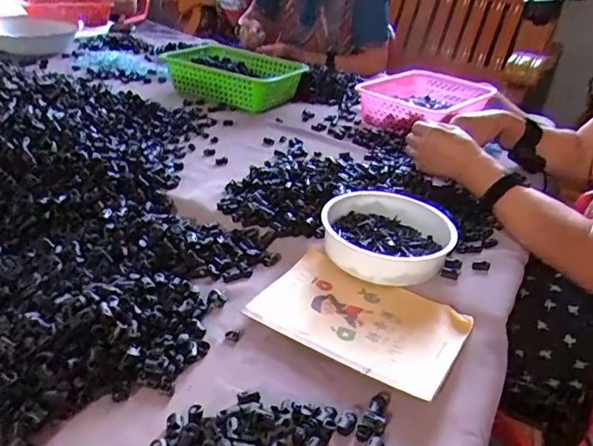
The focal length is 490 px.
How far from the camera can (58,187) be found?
61.0cm

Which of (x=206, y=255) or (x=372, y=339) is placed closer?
(x=372, y=339)

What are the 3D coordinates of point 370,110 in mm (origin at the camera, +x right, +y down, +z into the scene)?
(162, -245, 1070)

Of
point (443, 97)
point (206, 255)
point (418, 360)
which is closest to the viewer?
point (418, 360)

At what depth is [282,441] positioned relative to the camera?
39.2 centimetres

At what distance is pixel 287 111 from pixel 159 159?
38.4cm

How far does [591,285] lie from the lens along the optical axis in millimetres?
676

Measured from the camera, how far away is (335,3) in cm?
141.0

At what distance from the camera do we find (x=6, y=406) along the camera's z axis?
0.384 metres

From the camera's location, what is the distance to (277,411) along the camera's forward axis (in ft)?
1.382

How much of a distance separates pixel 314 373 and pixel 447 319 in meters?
0.159

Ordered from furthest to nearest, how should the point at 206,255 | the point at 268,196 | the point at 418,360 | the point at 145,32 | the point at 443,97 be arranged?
the point at 145,32
the point at 443,97
the point at 268,196
the point at 206,255
the point at 418,360

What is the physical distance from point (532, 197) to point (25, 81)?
2.481ft

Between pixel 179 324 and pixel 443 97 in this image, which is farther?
pixel 443 97

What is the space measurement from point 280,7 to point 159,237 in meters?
1.103

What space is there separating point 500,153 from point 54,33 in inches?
48.39

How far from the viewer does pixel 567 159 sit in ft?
3.425

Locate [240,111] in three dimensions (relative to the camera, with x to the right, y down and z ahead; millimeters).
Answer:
(-116, -232, 1018)

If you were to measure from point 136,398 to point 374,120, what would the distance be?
0.800 metres

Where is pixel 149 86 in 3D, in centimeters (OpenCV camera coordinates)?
(-34.0, -31.6, 113.6)

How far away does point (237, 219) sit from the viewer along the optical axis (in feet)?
2.170

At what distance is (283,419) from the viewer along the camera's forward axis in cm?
40.9
